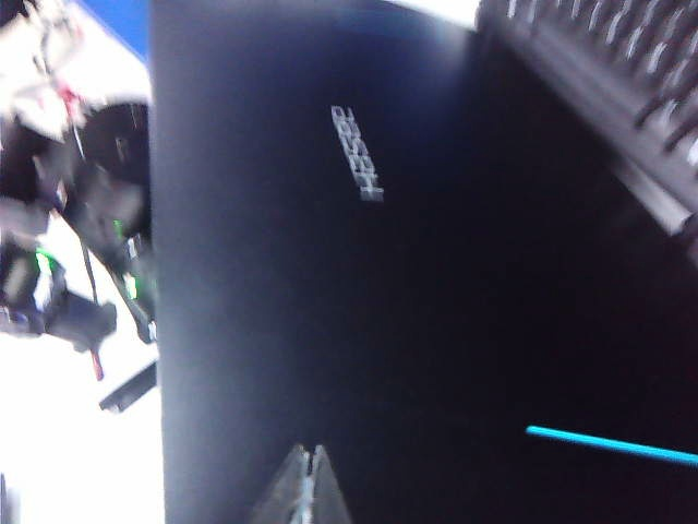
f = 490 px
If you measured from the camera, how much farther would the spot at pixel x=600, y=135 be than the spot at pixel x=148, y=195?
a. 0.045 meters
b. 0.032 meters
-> a
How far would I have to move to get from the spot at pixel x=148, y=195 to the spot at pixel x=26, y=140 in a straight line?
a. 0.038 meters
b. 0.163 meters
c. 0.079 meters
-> c
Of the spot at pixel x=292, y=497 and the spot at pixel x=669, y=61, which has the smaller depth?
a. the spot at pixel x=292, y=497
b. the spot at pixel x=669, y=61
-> a
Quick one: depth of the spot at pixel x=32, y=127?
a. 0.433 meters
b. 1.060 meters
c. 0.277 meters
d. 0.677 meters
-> c
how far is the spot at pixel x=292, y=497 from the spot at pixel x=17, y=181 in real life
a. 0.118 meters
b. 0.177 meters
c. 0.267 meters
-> c
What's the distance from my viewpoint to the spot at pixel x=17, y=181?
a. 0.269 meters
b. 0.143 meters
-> a
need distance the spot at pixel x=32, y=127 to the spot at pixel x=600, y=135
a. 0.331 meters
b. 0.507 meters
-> a
